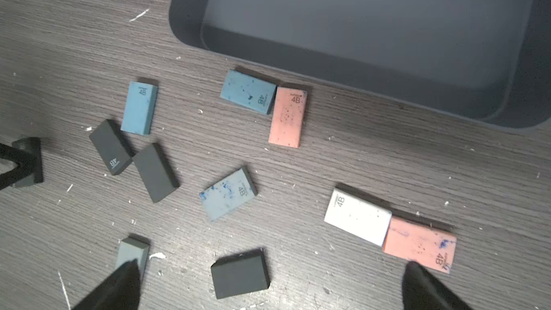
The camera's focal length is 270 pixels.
[request] Longest visible extent of the black eraser?
A. 0.090 meters B. 0.026 meters C. 0.169 meters D. 0.048 meters
[reply] D
[request] Checking: how far is the black eraser from my camera right now?
A. 0.394 meters B. 0.219 meters
[reply] B
[request] What's the range from the camera to the storage box?
A. 0.221 meters B. 0.114 meters C. 0.431 meters
[reply] A
